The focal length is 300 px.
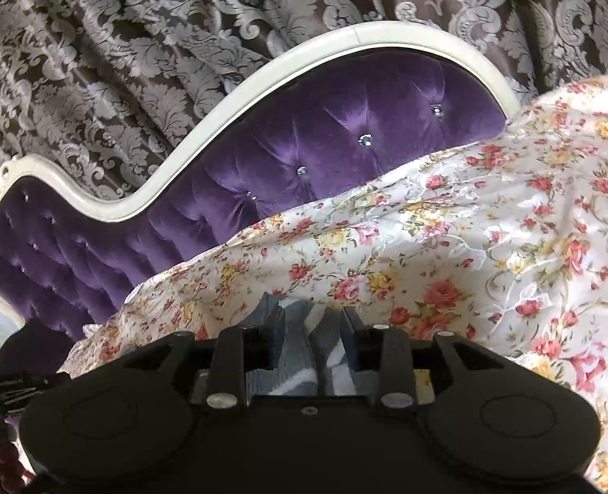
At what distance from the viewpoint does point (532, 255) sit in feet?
0.507

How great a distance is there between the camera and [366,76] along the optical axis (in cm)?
31.2

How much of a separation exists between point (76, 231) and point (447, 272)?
28.62 inches

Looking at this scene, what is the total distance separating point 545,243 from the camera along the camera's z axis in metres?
0.153

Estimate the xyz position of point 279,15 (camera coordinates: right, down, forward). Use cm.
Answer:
(-3.6, -31.5, 31.5)

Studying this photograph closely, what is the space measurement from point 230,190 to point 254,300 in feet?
0.621

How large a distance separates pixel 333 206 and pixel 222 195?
16.9 centimetres

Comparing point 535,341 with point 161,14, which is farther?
point 161,14

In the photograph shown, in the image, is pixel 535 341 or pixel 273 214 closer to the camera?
pixel 535 341

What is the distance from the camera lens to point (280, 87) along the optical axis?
0.351 m

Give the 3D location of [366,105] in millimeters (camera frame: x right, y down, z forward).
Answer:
(74, -170, 324)

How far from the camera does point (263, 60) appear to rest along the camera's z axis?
1.152 ft

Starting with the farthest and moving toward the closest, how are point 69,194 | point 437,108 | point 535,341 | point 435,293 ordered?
point 69,194 > point 437,108 > point 435,293 > point 535,341

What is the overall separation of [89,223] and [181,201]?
0.303 m

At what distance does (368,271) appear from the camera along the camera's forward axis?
242 millimetres

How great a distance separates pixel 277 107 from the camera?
0.357 metres

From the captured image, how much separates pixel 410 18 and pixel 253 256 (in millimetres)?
376

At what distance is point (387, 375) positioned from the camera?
0.216ft

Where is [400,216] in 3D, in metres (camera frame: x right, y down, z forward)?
(0.088, -0.028, 0.263)

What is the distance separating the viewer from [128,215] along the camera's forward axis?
53.0 centimetres

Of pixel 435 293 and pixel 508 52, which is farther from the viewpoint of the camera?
pixel 508 52

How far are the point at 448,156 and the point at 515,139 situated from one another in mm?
89

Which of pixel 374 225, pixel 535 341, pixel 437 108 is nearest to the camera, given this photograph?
pixel 535 341
